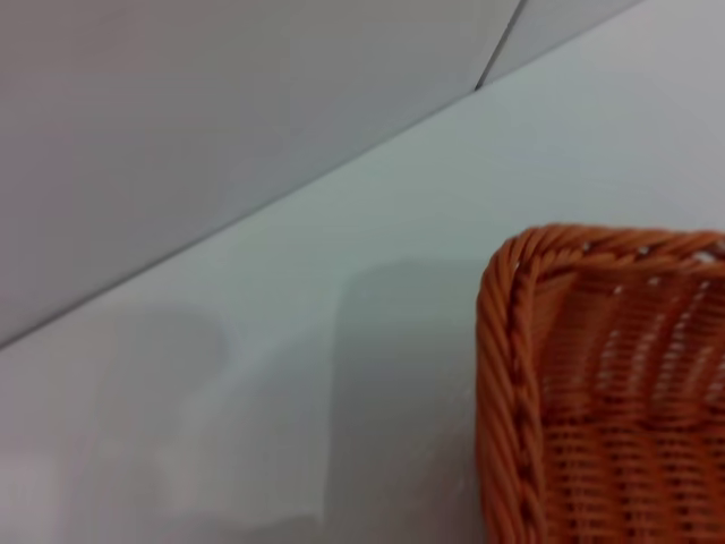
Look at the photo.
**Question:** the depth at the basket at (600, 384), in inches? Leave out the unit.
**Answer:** 11

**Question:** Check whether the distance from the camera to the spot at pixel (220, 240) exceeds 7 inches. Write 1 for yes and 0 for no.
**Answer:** 1

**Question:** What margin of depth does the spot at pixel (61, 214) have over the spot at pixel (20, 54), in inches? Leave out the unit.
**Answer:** 2

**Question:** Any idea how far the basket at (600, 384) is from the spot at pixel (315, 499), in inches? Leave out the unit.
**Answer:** 5

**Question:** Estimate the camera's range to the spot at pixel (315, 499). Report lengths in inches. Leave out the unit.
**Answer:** 10

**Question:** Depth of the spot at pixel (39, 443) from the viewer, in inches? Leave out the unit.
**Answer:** 9

